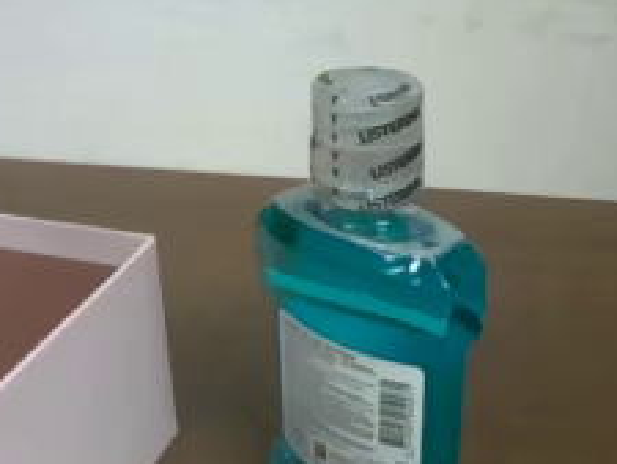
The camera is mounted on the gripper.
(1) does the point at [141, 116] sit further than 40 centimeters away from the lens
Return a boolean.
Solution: True
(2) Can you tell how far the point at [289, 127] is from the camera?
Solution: 62.7 centimeters.
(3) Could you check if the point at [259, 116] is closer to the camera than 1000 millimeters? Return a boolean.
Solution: True
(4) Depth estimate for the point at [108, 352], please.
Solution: 32.8 centimeters.
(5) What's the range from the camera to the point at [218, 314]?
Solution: 47.9 centimeters.
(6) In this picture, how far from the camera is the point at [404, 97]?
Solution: 24.6 centimeters.
